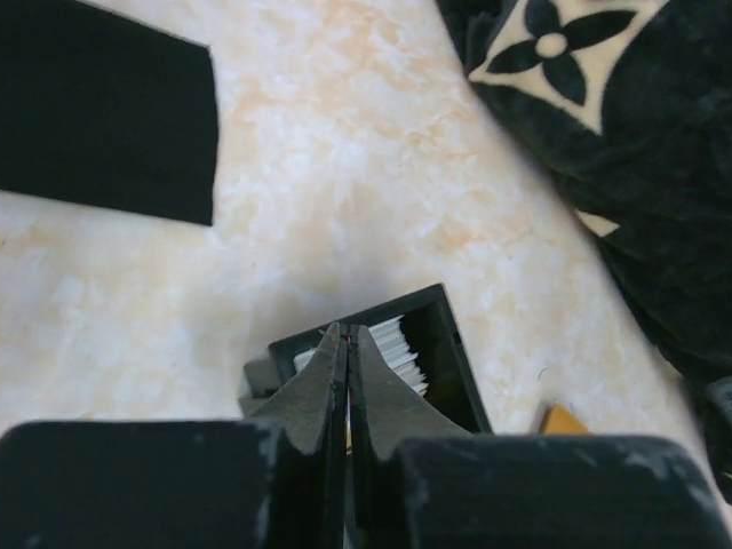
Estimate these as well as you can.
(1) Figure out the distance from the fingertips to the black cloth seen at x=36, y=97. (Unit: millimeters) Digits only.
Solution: 238
